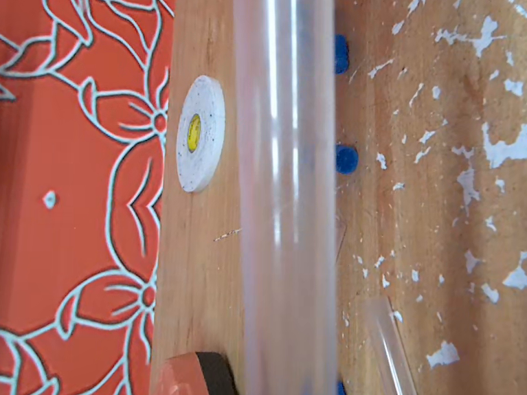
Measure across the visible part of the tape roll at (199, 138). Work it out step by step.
Physical size ~ 12.0 cm
Edges: (190, 192), (209, 77)
Size in pixels = sqrt((209 - 190)**2 + (192 - 77)**2) = 117 px
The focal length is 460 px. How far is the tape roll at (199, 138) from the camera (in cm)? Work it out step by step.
Distance from the camera = focal length * physical size / size in pixels = 460 * 12.0 / 117 = 47.2 cm
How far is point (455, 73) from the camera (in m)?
0.227
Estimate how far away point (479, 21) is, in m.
0.218
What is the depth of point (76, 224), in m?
0.609
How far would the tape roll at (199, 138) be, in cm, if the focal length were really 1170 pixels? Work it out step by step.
Distance from the camera = focal length * physical size / size in pixels = 1170 * 12.0 / 117 = 120.0 cm
